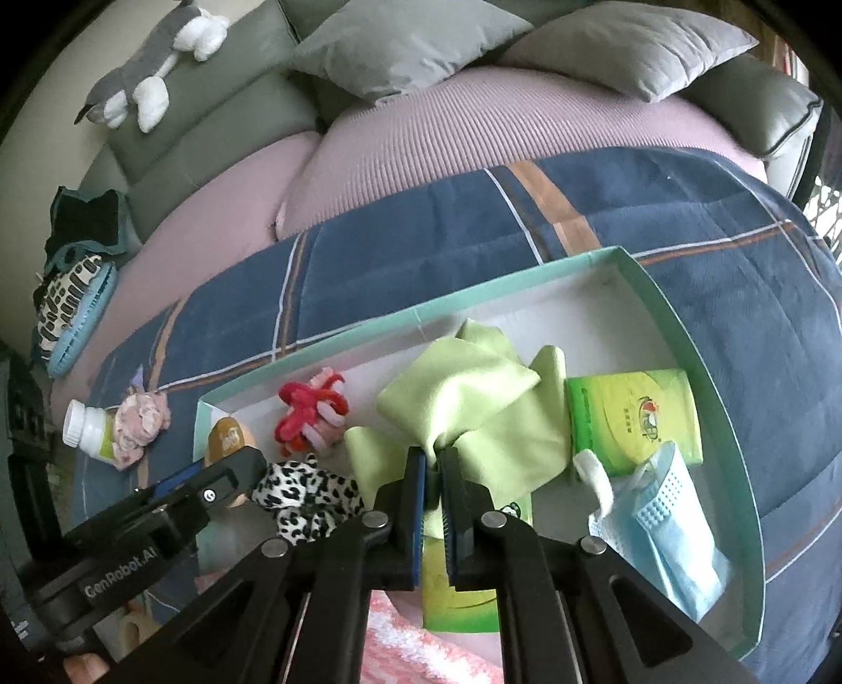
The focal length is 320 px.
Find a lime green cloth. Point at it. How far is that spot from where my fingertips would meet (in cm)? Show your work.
Where the fingertips would meet: pixel (429, 460), depth ≈ 12.9 cm
Lime green cloth: pixel (469, 390), depth ≈ 12.8 cm
Forward = object depth - fingertip depth = 12.8 - 12.9 = -0.1 cm
Right of the fingertips ≈ 1.6 cm
Down from the fingertips ≈ -2.9 cm
Straight-line distance = sqrt(forward^2 + right^2 + down^2) = sqrt((-0.1)^2 + 1.6^2 + (-2.9)^2) = 3.3 cm
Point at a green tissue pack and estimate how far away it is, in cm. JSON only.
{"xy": [637, 416], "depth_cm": 11.6}
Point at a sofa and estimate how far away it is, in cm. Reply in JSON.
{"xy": [474, 137], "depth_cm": 30.1}
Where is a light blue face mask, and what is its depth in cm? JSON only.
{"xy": [669, 526], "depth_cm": 8.1}
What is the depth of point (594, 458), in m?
0.099
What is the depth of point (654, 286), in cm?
13.2
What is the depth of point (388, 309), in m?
0.210
